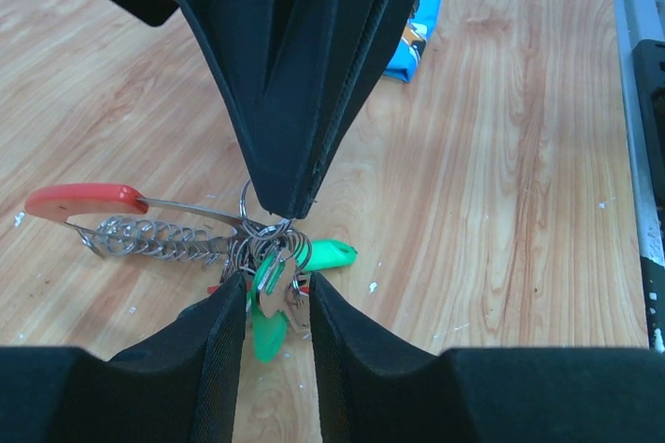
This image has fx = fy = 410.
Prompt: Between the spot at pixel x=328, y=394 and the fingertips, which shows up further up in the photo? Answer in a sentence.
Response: The fingertips are further up in the photo.

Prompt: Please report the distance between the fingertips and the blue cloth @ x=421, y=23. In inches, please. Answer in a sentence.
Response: Right now, the blue cloth @ x=421, y=23 is 12.5 inches from the gripper tips.

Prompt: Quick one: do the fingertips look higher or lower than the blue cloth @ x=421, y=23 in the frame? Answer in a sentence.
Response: The fingertips are lower in the frame.

